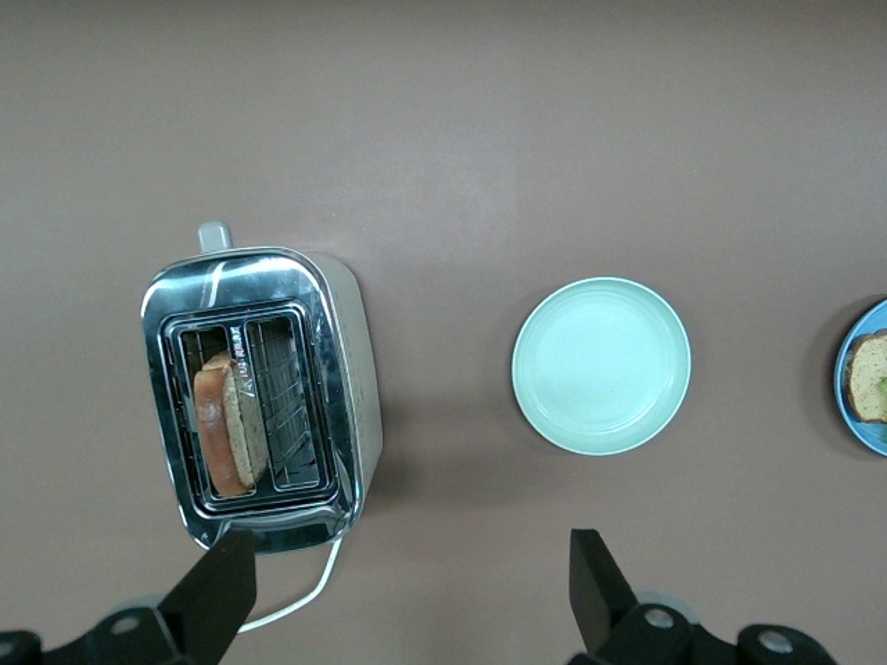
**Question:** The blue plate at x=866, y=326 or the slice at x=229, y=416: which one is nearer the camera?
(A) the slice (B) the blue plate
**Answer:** A

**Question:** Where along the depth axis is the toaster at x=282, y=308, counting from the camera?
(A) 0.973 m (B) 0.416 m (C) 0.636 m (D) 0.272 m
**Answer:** B

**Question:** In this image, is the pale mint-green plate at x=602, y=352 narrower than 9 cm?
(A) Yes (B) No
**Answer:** B

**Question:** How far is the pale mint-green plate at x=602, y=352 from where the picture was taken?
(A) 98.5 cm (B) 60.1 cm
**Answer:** B

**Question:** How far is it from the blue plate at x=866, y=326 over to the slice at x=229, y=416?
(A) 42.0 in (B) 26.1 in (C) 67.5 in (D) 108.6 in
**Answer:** B

